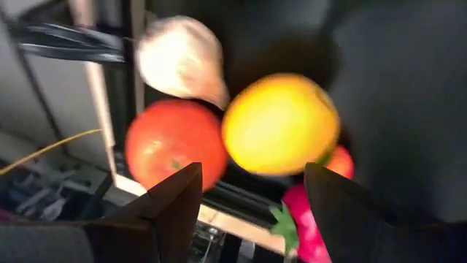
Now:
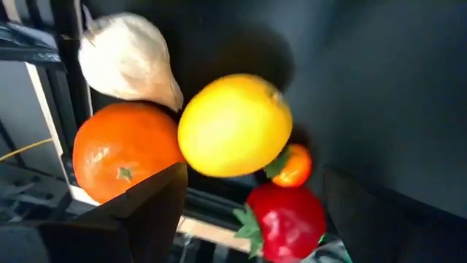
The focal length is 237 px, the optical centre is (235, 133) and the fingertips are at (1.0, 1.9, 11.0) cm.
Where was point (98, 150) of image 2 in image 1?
[151, 143]
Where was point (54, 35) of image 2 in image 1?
[117, 37]
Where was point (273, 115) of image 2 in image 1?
[320, 116]
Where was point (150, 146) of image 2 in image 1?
[198, 142]
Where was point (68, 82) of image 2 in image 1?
[124, 79]
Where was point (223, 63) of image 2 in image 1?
[269, 63]
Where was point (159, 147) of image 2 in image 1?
[206, 144]
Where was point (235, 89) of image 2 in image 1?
[283, 90]
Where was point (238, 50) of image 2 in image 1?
[285, 51]
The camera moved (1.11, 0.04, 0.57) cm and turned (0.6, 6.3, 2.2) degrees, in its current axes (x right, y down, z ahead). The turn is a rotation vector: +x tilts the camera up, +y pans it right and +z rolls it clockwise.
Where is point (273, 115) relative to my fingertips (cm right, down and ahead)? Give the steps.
Match in image 1: (320, 116)
Lens distortion: small
Without the rotation = (320, 116) rotated by (-0.6, -6.3, -2.2) degrees = (291, 116)
Disparity in x = 291 - 273 = 18 px
Pixels from centre = 291 - 235 = 56 px
Depth = (focal length * move right - pixels from centre * move ahead) / disparity = (237 * 1.11 - 56 * 0.57) / 18 = (263.07 - 31.92) / 18 = 231.15 / 18 = 12.8 cm
Right of the camera = (x - centre x) * depth / focal length = (273 - 235) * 12.8 / 237 = 2.1 cm
Down from the camera = (y - centre y) * depth / focal length = (115 - 133) * 12.8 / 237 = -1.0 cm
Offset = (right, down, depth) - fingertips = (2.1, -1.0, 12.8) - (1.0, 1.9, 11.0) = (1.1, -2.9, 1.8) cm
Between the fingers? no
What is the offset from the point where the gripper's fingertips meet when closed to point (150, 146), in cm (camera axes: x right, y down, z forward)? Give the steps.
Match in image 1: (198, 142)
Lens distortion: small
Without the rotation = (198, 142) rotated by (-0.6, -6.3, -2.2) degrees = (171, 147)
Disparity in x = 171 - 150 = 21 px
Pixels from centre = 171 - 235 = -64 px
Depth = (focal length * move right - pixels from centre * move ahead) / disparity = (237 * 1.11 - (-64) * 0.57) / 21 = (263.07 - (-36.48)) / 21 = 299.55 / 21 = 14.3 cm
Right of the camera = (x - centre x) * depth / focal length = (150 - 235) * 14.3 / 237 = -5.1 cm
Down from the camera = (y - centre y) * depth / focal length = (146 - 133) * 14.3 / 237 = 0.8 cm
Offset = (right, down, depth) - fingertips = (-5.1, 0.8, 14.3) - (1.0, 1.9, 11.0) = (-6.1, -1.1, 3.3) cm
Between the fingers? no
